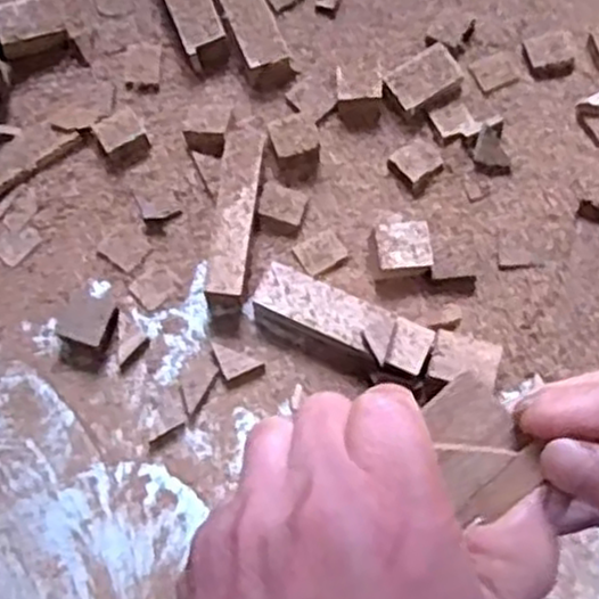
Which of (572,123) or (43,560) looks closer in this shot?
(43,560)

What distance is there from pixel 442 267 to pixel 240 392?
18.0 cm

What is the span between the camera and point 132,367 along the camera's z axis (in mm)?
641

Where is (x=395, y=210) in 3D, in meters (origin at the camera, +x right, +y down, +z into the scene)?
(0.076, -0.071, 0.669)

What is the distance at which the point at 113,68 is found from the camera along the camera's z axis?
0.702 meters

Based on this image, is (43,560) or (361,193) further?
(361,193)

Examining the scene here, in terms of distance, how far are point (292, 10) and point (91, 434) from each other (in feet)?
1.284

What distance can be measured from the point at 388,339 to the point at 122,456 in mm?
212

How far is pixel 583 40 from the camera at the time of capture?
0.720 meters

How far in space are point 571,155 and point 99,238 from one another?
384 millimetres

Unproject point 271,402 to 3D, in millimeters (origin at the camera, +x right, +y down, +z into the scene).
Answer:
(-21, 77, 635)

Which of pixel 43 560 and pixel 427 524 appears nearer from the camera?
pixel 427 524

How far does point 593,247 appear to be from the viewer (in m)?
0.668

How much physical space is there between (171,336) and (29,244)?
136 millimetres

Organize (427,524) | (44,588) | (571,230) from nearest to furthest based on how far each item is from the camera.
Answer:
(427,524) < (44,588) < (571,230)

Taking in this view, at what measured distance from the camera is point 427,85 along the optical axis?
0.671m

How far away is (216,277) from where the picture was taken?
62.2 centimetres

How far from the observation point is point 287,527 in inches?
9.63

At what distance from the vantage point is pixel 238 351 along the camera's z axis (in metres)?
0.633

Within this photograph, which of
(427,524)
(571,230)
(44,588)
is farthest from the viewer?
(571,230)

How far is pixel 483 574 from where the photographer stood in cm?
25.3

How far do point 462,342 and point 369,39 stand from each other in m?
0.280

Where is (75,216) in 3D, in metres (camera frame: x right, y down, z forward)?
(-0.178, -0.066, 0.668)
